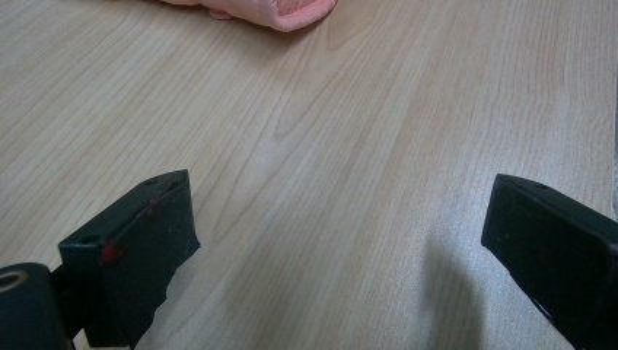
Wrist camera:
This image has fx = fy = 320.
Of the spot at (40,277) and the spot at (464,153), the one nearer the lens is the spot at (40,277).
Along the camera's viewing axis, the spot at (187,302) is 10.6 centimetres out.
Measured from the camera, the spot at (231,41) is 17.0 centimetres away.
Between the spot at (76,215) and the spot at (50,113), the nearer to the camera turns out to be the spot at (76,215).
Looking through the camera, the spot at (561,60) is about 14.6 centimetres away.
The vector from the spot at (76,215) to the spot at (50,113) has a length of 6.5 centimetres.
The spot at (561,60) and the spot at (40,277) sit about 20.2 centimetres from each other.
